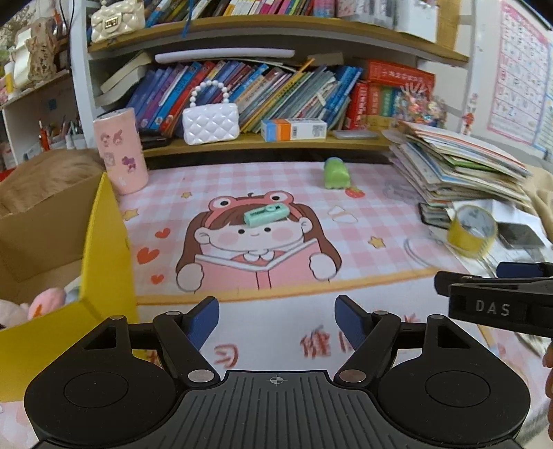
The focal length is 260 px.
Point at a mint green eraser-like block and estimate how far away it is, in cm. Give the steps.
Position in the image: (265, 213)
Edge pixels: (244, 221), (289, 208)
Size in the image = sqrt((289 - 244)^2 + (221 - 208)^2) = 47 px
True size ≈ 6.9 cm
Depth = focal length * true size / size in the image = 260 * 6.9 / 47 = 38.2 cm
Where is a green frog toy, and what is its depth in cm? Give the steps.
Position in the image: (336, 174)
Edge pixels: (323, 173), (349, 173)
Size in the image = 349 - 323 = 26 px
True size ≈ 4.7 cm
Depth = focal length * true size / size in the image = 260 * 4.7 / 26 = 47.0 cm
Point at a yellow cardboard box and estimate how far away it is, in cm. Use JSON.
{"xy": [104, 263], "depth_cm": 18.2}
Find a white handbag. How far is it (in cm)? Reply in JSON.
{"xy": [210, 123], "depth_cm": 50.3}
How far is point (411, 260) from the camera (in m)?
0.318
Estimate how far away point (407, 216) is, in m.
0.399
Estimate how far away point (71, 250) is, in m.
0.285
